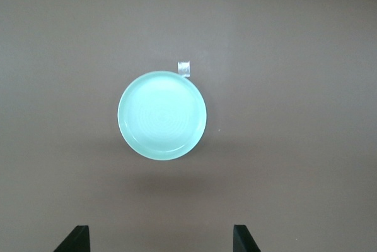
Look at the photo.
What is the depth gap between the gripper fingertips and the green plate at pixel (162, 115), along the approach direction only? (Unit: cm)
Approximately 36.8 cm.

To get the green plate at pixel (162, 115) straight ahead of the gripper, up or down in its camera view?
Up.

